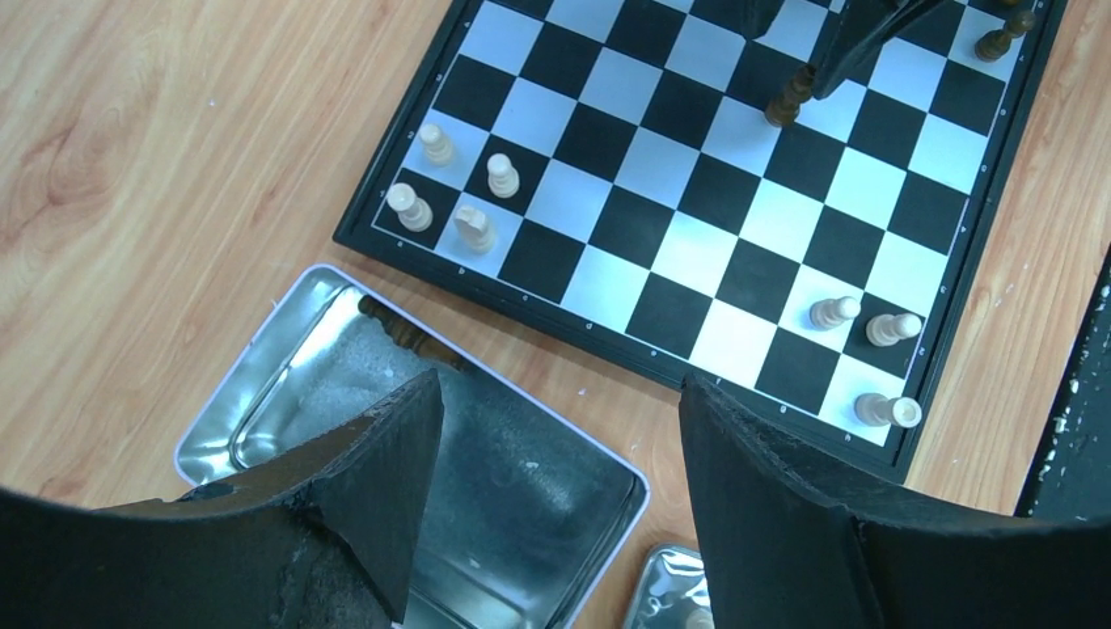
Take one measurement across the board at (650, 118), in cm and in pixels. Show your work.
Real size: about 31.2 cm
Edges: (435, 38), (983, 243)
Apparent size = sqrt((983 - 435)^2 + (243 - 38)^2) = 585 px
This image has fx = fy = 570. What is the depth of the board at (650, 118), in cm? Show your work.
Depth = focal length * real size / apparent size = 570 * 31.2 / 585 = 30.4 cm
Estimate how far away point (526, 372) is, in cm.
30.6
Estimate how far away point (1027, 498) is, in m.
0.302
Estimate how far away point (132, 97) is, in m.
0.324
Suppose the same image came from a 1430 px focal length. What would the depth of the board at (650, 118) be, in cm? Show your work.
Depth = focal length * real size / apparent size = 1430 * 31.2 / 585 = 76.3 cm
